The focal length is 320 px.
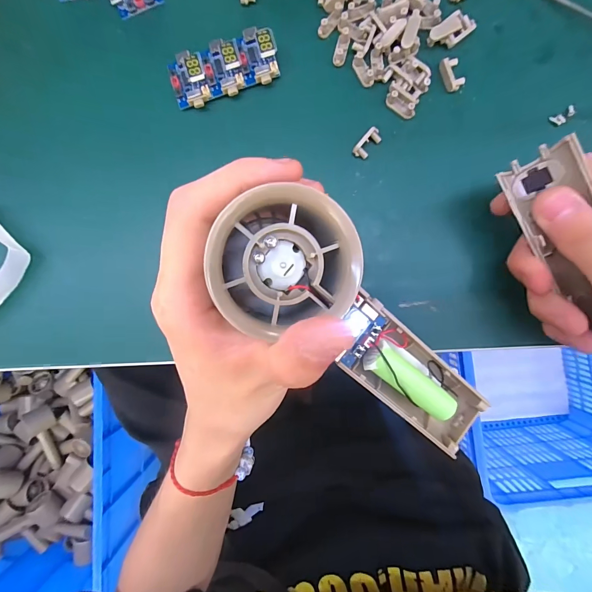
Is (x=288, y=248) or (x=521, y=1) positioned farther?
(x=521, y=1)

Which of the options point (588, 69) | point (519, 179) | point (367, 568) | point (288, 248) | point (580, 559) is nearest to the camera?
point (288, 248)

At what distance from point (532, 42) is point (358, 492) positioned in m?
0.378

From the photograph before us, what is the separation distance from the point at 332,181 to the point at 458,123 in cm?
8.3

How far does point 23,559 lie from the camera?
721 millimetres

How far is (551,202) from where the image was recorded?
0.161 m

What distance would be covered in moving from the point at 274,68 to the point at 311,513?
37.5 centimetres

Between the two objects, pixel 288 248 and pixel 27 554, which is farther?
pixel 27 554

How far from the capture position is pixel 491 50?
0.194m

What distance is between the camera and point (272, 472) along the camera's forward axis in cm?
34.1

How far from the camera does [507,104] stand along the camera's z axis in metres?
0.196

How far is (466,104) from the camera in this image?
196 millimetres

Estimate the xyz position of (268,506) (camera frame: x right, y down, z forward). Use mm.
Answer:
(-28, 214, 329)

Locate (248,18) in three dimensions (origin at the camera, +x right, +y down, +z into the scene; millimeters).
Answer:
(-29, -172, 200)

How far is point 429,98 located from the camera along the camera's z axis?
0.196 m

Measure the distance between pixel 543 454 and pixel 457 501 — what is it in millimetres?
561

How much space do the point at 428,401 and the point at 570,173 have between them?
132 millimetres

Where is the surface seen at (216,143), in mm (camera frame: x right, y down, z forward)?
(-51, -98, 209)

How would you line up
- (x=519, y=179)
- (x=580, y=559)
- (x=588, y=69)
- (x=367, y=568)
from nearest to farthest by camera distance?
(x=519, y=179)
(x=588, y=69)
(x=367, y=568)
(x=580, y=559)

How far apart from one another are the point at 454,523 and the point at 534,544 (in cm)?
91.9

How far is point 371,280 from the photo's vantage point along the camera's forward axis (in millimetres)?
202

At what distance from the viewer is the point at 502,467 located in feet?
2.309

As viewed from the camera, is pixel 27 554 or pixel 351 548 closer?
pixel 351 548
